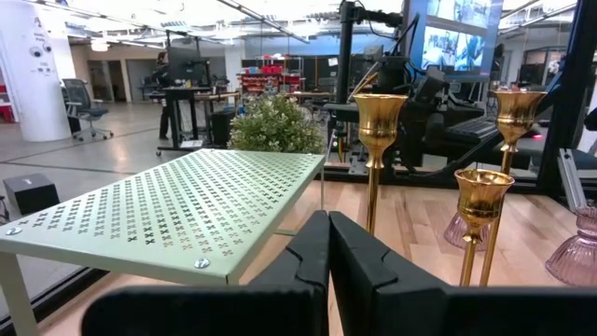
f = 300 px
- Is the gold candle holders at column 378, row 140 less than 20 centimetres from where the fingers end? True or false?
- True.
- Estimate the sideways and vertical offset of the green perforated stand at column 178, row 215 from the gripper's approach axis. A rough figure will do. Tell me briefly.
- You'd move 12 centimetres left and 8 centimetres down.
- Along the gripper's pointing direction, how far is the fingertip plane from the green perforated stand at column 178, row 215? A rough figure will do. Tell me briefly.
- Approx. 15 centimetres.
